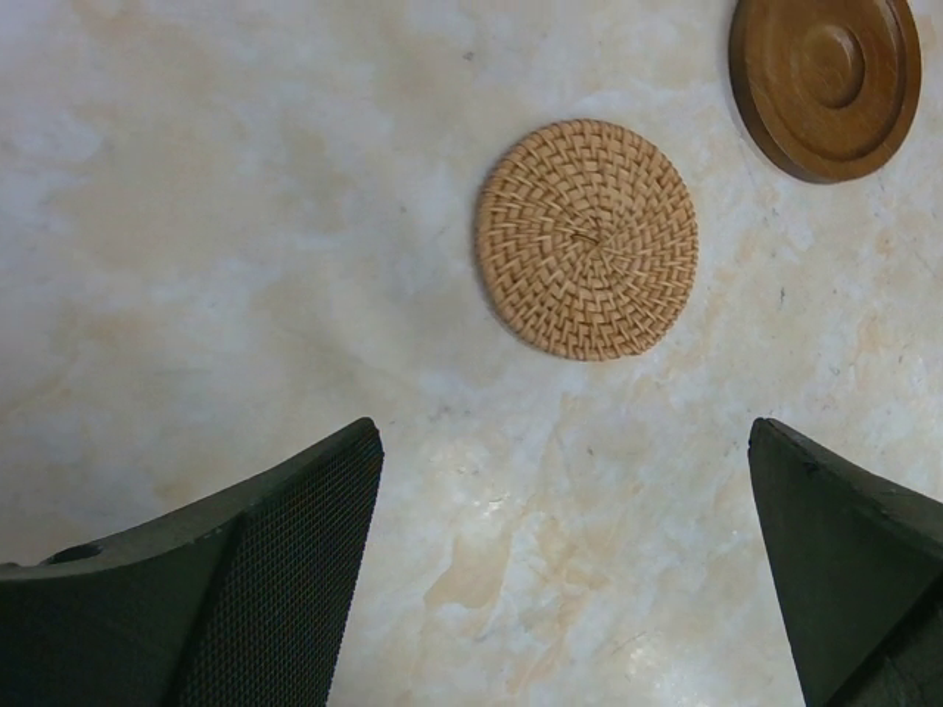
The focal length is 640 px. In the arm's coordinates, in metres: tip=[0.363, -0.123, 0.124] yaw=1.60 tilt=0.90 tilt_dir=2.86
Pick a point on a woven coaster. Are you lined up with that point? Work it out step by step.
Woven coaster: at (587, 224)
Going straight down, the gripper lands at: (466, 395)
Error right in the image ≈ 0.048 m
Error up in the image ≈ 0.069 m
Image right, in the arm's axes = (cos(yaw), sin(yaw)) = (cos(1.60), sin(1.60)) = (-0.029, 1.000)
Image up, in the arm's axes = (-sin(yaw), cos(yaw)) = (-1.000, -0.029)
Move = error right · image right + error up · image up = 0.048 · (-0.029, 1.000) + 0.069 · (-1.000, -0.029) = (-0.070, 0.046) m
Target = tip + move = (0.363, -0.123) + (-0.070, 0.046) = (0.293, -0.077) m
Length of the move = √((-0.070)² + 0.046²) = 0.084 m
Lined up (within 0.02 m)? 0.084 ≥ 0.02, so no
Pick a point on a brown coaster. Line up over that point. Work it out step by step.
Brown coaster: at (825, 65)
Going straight down, the gripper lands at: (466, 395)
Error right in the image ≈ 0.170 m
Error up in the image ≈ 0.151 m
Image right, in the arm's axes = (cos(yaw), sin(yaw)) = (cos(1.60), sin(1.60)) = (-0.029, 1.000)
Image up, in the arm's axes = (-sin(yaw), cos(yaw)) = (-1.000, -0.029)
Move = error right · image right + error up · image up = 0.170 · (-0.029, 1.000) + 0.151 · (-1.000, -0.029) = (-0.156, 0.166) m
Target = tip + move = (0.363, -0.123) + (-0.156, 0.166) = (0.207, 0.043) m
Length of the move = √((-0.156)² + 0.166²) = 0.228 m
Lined up already (within 0.02 m)? 0.228 ≥ 0.02, so no
